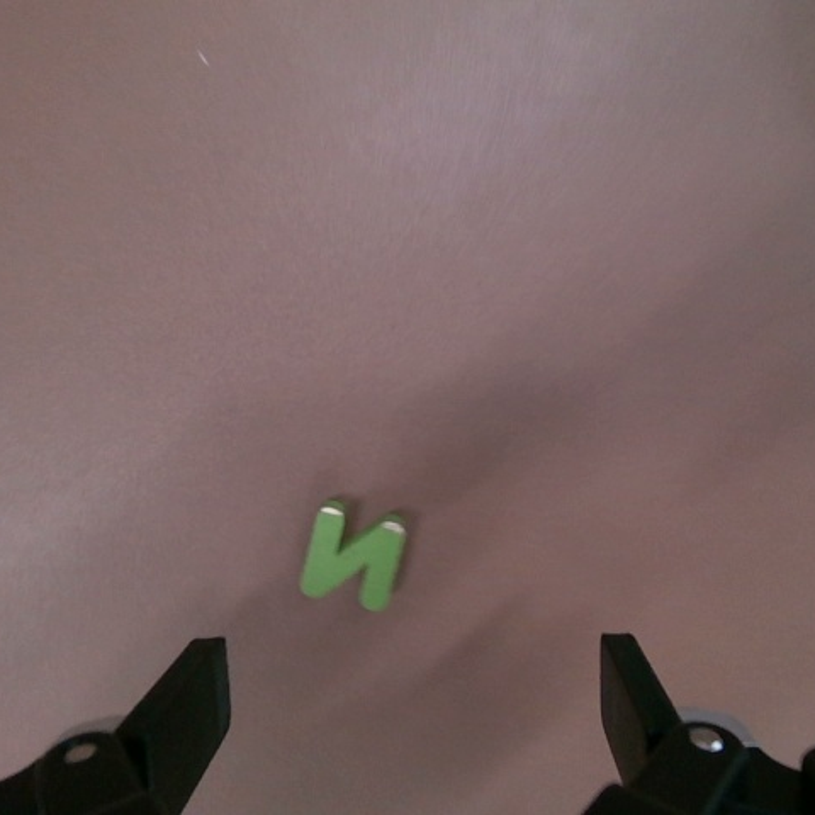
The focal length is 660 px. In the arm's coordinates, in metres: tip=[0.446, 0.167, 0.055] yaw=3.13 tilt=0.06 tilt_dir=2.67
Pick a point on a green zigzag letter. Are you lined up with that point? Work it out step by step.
Green zigzag letter: at (372, 552)
Going straight down, the gripper lands at: (414, 557)
Offset right in the picture ≈ -0.013 m
Offset up in the picture ≈ 0.005 m
Picture right, in the arm's axes = (cos(yaw), sin(yaw)) = (cos(3.13), sin(3.13)) = (-1.000, 0.012)
Picture up, in the arm's axes = (-sin(yaw), cos(yaw)) = (-0.012, -1.000)
Move = offset right × picture right + offset up × picture up = -0.013 × (-1.000, 0.012) + 0.005 × (-0.012, -1.000) = (0.013, -0.005) m
Goal = tip + move = (0.446, 0.167) + (0.013, -0.005) = (0.459, 0.162) m
Distance to move = √(0.013² + (-0.005)²) = 0.014 m
Lined up (within 0.02 m)? 0.014 < 0.02, so yes
